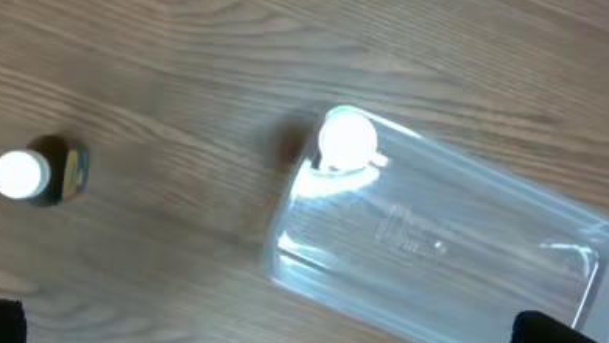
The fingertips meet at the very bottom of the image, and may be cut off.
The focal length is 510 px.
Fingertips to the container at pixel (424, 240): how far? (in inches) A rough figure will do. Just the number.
15
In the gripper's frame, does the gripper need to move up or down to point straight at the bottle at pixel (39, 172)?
down
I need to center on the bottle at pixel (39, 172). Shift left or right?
left
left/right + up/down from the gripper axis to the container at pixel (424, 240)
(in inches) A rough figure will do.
right: 6, then down: 8
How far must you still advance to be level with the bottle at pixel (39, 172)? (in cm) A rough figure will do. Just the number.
20
